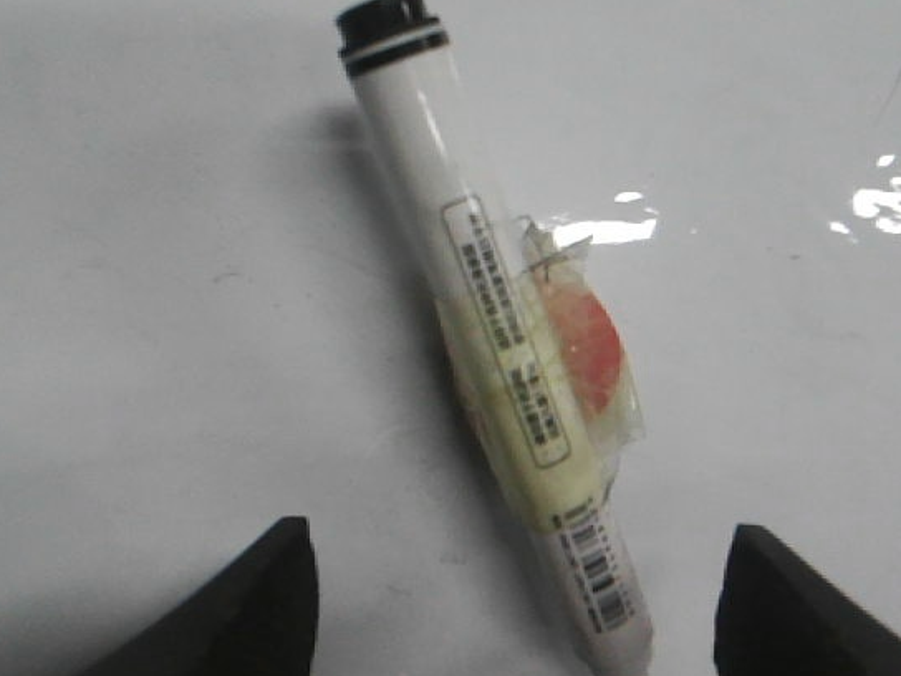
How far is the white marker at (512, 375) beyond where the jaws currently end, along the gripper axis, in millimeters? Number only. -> 19
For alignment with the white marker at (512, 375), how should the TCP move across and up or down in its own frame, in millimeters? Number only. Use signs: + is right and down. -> [-1, -24]
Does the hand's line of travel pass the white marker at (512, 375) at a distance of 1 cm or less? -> no
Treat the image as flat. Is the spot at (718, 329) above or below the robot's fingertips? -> above
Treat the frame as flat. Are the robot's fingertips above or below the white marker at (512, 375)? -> below
